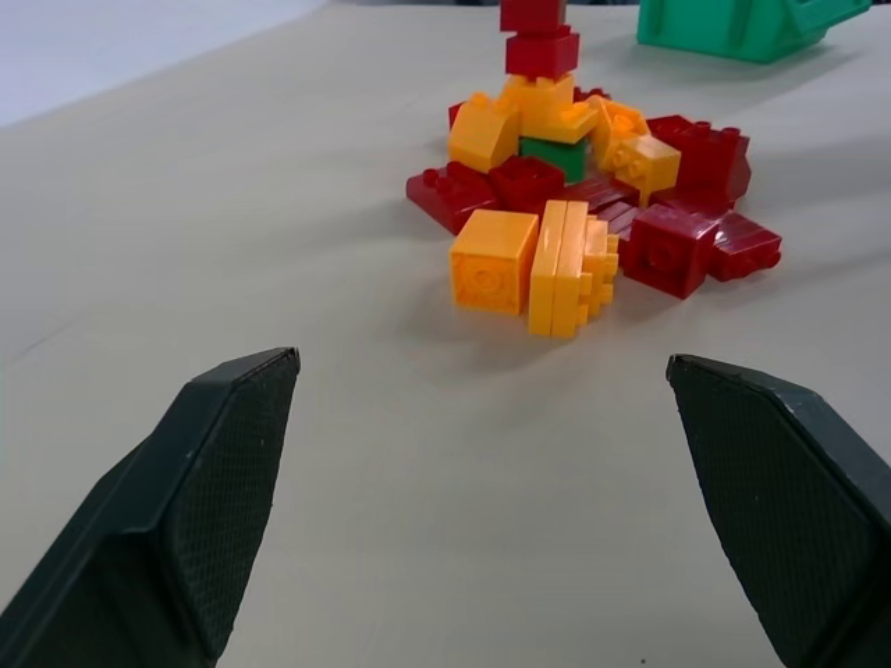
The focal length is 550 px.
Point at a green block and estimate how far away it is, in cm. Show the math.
Position in the image: (759, 31)
Opposite edges: (638, 31), (826, 31)
Span in the image = 826 − 638 = 188 px
True span ≈ 15.9 cm
Distance = focal length × true span / span in the image = 550 × 15.9 / 188 = 46.5 cm
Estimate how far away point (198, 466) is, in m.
0.063
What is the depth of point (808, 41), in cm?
46.4
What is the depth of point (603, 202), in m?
0.263
